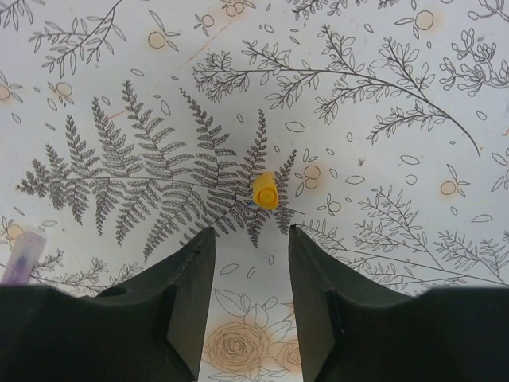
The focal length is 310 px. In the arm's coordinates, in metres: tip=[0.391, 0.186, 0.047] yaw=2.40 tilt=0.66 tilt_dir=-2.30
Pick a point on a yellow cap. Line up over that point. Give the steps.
Yellow cap: at (266, 196)
Spot straight below the gripper: (253, 215)
Error right in the picture ≈ 0.006 m
Error up in the picture ≈ 0.018 m
Picture right, in the arm's axes = (cos(yaw), sin(yaw)) = (cos(2.40), sin(2.40)) = (-0.737, 0.675)
Picture up, in the arm's axes = (-sin(yaw), cos(yaw)) = (-0.675, -0.737)
Move = error right × picture right + error up × picture up = 0.006 × (-0.737, 0.675) + 0.018 × (-0.675, -0.737) = (-0.017, -0.009) m
Target = tip + move = (0.391, 0.186) + (-0.017, -0.009) = (0.374, 0.177) m
Length of the move = √((-0.017)² + (-0.009)²) = 0.019 m
Lined up already (within 0.02 m)? 0.019 < 0.02, so yes
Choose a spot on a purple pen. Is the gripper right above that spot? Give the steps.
Purple pen: at (29, 246)
Spot straight below the gripper: (253, 215)
Error right in the picture ≈ -0.135 m
Error up in the picture ≈ -0.020 m
Picture right, in the arm's axes = (cos(yaw), sin(yaw)) = (cos(2.40), sin(2.40)) = (-0.737, 0.675)
Picture up, in the arm's axes = (-sin(yaw), cos(yaw)) = (-0.675, -0.737)
Move = error right × picture right + error up × picture up = -0.135 × (-0.737, 0.675) + (-0.020) × (-0.675, -0.737) = (0.113, -0.076) m
Target = tip + move = (0.391, 0.186) + (0.113, -0.076) = (0.504, 0.110) m
Length of the move = √(0.113² + (-0.076)²) = 0.136 m
Lined up (within 0.02 m)? 0.136 ≥ 0.02, so no
